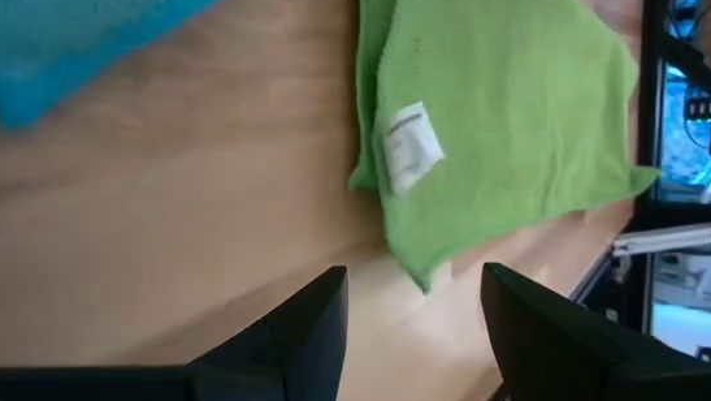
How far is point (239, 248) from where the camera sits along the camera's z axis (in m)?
0.126

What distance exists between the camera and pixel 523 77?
25.1cm

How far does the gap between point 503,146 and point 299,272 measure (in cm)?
15.2

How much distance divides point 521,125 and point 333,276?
200mm

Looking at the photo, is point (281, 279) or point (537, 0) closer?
point (281, 279)

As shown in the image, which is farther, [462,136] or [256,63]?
[462,136]

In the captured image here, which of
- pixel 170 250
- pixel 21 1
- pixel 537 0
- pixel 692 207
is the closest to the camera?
pixel 21 1

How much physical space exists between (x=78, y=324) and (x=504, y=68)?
0.738 feet

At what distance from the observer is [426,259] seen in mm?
185

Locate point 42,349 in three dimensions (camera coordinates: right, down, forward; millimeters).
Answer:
(-68, 32, 92)

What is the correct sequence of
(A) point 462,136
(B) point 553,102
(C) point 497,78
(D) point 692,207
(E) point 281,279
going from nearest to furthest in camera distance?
(E) point 281,279
(A) point 462,136
(C) point 497,78
(B) point 553,102
(D) point 692,207

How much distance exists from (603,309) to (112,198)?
0.678m

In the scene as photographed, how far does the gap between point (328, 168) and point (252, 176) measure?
0.100ft

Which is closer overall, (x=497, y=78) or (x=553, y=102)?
(x=497, y=78)

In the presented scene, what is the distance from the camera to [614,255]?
492mm

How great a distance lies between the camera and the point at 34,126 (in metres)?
0.089

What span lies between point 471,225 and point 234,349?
0.564ft

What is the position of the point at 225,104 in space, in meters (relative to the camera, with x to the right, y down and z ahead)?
(-0.036, -0.027, 0.119)

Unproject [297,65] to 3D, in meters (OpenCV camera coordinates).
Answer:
(-0.018, -0.043, 0.136)

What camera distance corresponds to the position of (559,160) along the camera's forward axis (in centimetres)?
30.6

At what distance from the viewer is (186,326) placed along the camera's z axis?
11.5 cm

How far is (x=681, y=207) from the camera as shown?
1.702ft

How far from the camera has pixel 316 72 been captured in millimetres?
142
